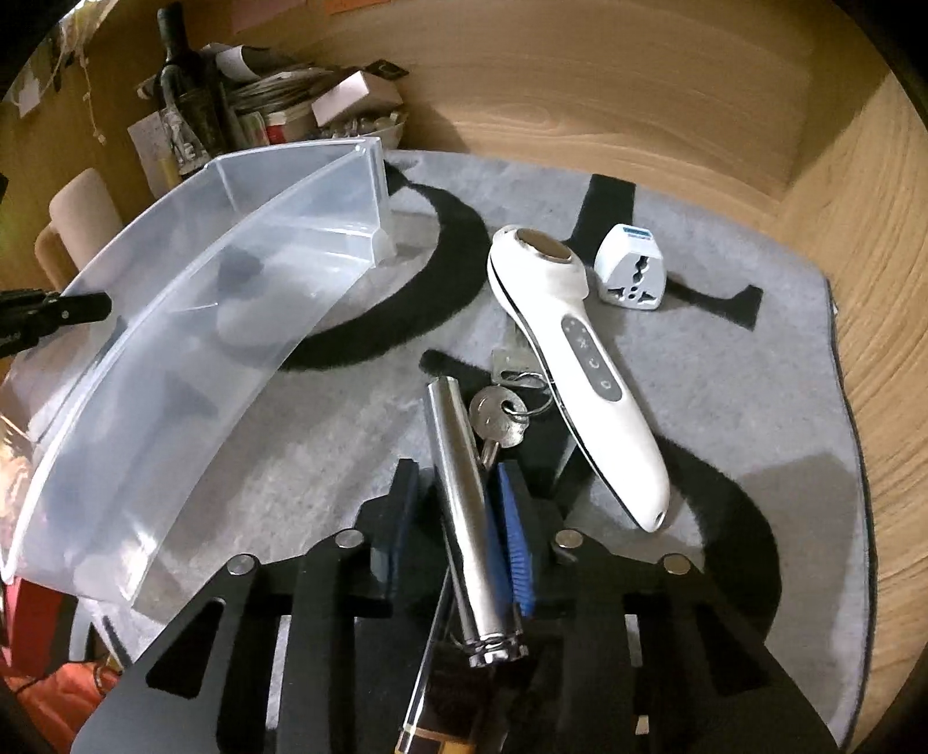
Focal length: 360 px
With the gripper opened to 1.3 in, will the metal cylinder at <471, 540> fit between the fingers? yes
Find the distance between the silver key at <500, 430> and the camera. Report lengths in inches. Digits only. 5.4
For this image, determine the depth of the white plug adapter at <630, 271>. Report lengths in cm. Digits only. 15.8
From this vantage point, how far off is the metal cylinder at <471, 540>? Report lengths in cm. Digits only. 9.2
